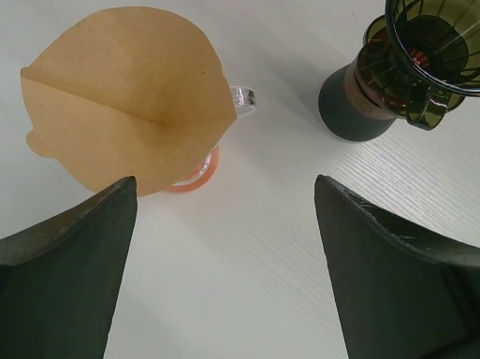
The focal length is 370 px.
- Should the hand be moved left or right to match up with the brown filter at (127,94)?
- Left
- remaining TCP advance to the brown filter at (127,94)?
- 0.096 m
